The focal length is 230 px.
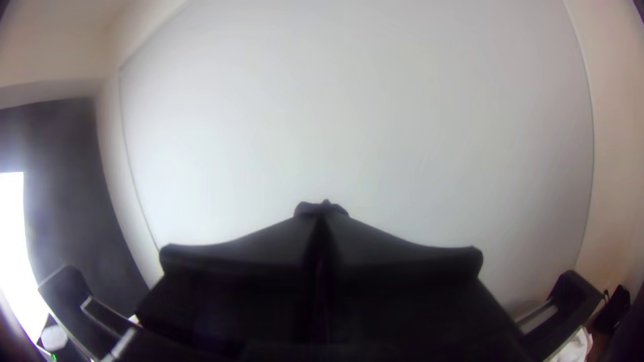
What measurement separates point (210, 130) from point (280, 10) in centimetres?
42.1

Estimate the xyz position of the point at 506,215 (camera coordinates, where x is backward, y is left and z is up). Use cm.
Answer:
(-44.6, -48.1, -16.2)

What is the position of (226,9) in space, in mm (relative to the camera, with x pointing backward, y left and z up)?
(-594, 314, 472)

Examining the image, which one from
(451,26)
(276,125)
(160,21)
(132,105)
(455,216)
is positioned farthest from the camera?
(132,105)

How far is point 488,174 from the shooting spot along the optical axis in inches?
17.82

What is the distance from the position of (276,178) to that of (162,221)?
707 mm

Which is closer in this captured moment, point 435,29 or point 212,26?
point 435,29

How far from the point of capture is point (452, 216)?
0.490 metres

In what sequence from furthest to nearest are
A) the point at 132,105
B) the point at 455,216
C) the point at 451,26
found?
the point at 132,105 > the point at 455,216 > the point at 451,26

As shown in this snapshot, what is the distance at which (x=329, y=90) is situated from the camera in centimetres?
53.8

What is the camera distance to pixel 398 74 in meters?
0.484

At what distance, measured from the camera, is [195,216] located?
748 millimetres

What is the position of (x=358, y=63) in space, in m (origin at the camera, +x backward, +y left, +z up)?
(-0.508, -0.084, 0.212)

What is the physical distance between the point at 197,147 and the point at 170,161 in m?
0.191

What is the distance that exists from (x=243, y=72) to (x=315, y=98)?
0.237m

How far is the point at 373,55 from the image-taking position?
49.4 cm

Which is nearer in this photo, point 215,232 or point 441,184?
point 441,184

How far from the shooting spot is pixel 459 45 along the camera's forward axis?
43.0cm

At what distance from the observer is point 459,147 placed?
46.7cm

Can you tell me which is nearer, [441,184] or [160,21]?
[441,184]

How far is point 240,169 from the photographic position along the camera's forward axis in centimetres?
64.7

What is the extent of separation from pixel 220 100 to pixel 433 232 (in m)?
0.704

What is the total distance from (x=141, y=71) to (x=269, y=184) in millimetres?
848
